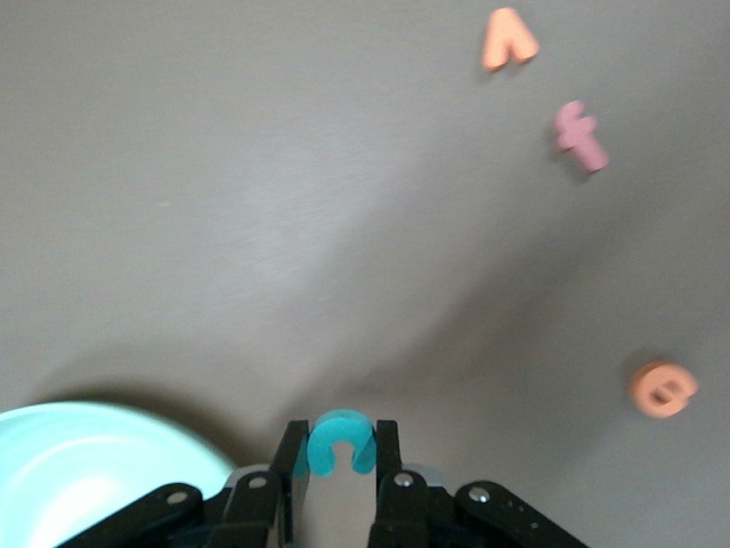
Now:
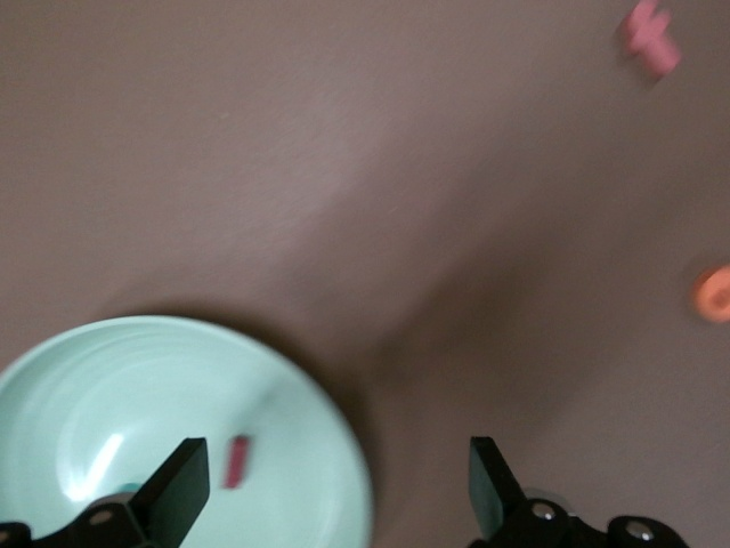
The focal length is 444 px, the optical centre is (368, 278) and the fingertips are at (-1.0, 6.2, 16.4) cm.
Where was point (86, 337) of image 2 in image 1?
[5, 425]
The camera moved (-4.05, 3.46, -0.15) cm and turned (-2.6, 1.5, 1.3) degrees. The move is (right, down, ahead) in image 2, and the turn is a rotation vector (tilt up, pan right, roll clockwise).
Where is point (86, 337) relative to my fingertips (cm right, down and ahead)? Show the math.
In image 1: (5, 425)
Lens distortion: small
Without the rotation = (5, 425) rotated by (2.6, -1.5, -1.3) degrees = (-6, 414)
Parallax in x = -6 - 86 = -92 px
Pixels from centre = -6 - 368 = -374 px
Depth = (focal length * move right - pixels from centre * move ahead) / parallax = (444 * (-4.05) - (-374) * (-0.15)) / (-92) = (-1798.2 - 56.1) / (-92) = -1854.3 / (-92) = 20.2 cm
Right of the camera ≈ -13.0 cm
Down from the camera ≈ 2.7 cm
Offset = (right, down, depth) - fingertips = (-13.0, 2.7, 20.2) - (-1.0, 6.2, 16.4) = (-12.0, -3.5, 3.8) cm
Between the fingers? no
